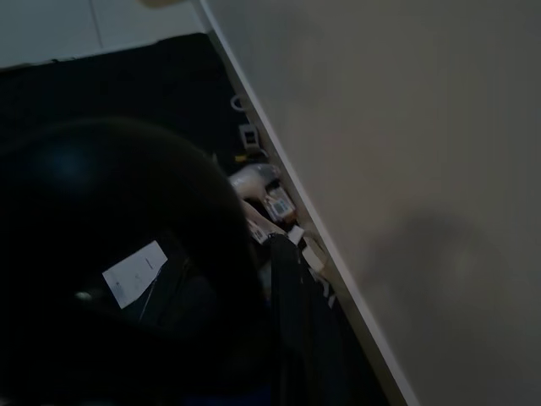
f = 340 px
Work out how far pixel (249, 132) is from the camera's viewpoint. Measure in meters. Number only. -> 0.860
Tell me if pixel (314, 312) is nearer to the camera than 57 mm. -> no
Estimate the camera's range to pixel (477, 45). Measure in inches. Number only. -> 9.6
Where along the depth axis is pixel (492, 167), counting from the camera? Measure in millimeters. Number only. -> 264
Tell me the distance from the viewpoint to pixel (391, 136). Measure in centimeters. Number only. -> 37.1
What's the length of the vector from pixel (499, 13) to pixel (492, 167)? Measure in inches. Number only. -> 4.2
